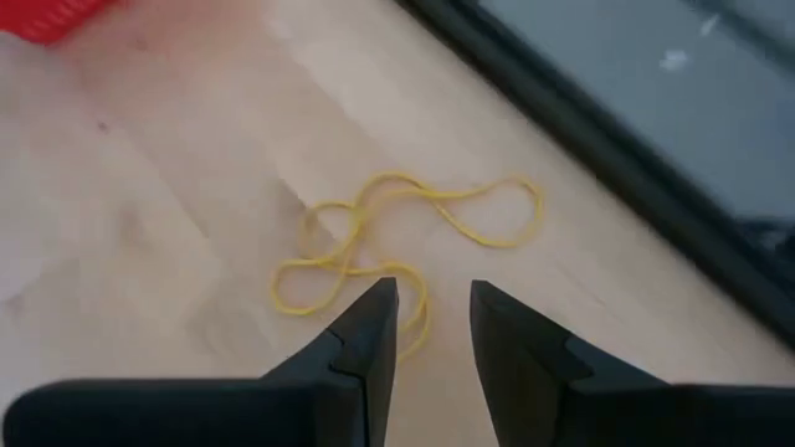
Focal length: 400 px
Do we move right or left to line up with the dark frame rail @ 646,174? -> Right!
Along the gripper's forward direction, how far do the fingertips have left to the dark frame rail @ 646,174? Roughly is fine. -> That'd be 0.08 metres.
